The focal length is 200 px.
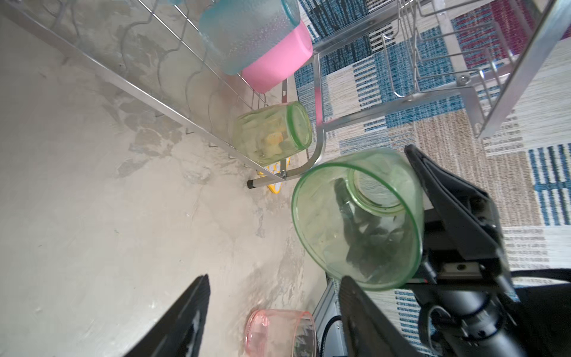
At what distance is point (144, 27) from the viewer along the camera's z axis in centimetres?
25.4

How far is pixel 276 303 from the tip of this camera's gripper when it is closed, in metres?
0.363

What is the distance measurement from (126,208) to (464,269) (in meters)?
0.303

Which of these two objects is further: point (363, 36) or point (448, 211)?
point (363, 36)

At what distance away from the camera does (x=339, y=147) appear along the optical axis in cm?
66.7

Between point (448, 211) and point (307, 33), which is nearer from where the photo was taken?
point (448, 211)

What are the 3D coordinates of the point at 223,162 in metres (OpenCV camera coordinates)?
(-0.085, -0.016, 0.335)

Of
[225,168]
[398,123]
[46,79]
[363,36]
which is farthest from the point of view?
[363,36]

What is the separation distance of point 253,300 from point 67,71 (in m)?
0.369

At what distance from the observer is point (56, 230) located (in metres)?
0.163

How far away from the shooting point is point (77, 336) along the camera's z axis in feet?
0.537

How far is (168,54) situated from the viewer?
0.277 meters

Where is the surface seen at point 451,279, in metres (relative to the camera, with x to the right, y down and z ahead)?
(0.136, 0.077, 0.153)

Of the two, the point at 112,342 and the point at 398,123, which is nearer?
the point at 112,342

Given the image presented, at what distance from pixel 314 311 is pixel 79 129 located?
598 millimetres

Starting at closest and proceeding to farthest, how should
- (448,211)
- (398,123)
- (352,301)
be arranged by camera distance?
(352,301) → (448,211) → (398,123)

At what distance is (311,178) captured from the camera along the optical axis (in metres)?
0.143

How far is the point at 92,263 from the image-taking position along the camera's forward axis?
0.178m

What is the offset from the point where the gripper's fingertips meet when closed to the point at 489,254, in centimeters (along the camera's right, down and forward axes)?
(14.2, -0.1, 3.6)

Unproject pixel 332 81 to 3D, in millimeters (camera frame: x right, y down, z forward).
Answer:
(198, -285, 671)

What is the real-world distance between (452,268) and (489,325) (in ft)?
0.184

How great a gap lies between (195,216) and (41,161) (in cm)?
15.2

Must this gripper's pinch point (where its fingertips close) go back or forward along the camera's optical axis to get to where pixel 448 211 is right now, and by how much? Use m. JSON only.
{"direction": "forward", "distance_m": 0.046}

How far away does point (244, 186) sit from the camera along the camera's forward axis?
371 mm

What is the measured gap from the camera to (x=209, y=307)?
271mm

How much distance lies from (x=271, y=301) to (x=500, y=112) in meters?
0.406

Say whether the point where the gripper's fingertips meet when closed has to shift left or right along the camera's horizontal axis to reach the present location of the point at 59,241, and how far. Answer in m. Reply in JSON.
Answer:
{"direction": "left", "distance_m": 0.175}
